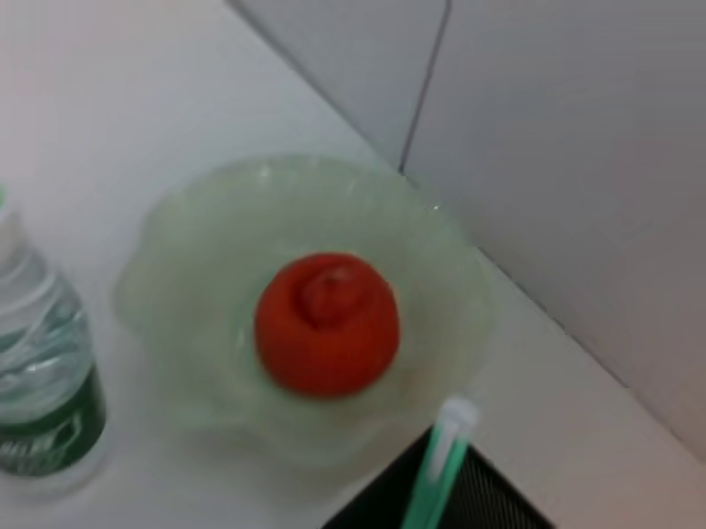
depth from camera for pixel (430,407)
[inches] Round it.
16in

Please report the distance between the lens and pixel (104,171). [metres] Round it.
0.50m

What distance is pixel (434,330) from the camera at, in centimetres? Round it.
43cm

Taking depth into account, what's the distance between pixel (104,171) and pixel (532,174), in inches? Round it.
12in

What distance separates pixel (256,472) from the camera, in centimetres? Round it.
37cm

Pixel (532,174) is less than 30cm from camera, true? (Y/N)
N

